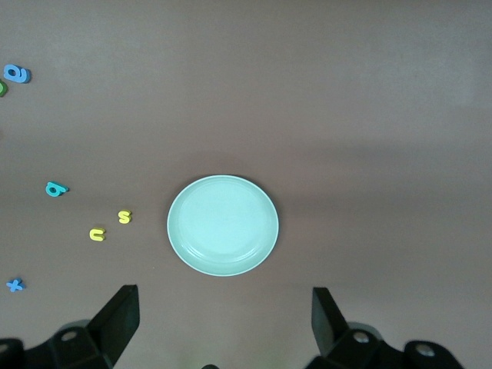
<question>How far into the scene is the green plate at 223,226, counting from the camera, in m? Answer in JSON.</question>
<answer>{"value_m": 0.554}</answer>
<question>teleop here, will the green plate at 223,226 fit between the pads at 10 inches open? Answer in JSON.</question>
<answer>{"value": true}</answer>
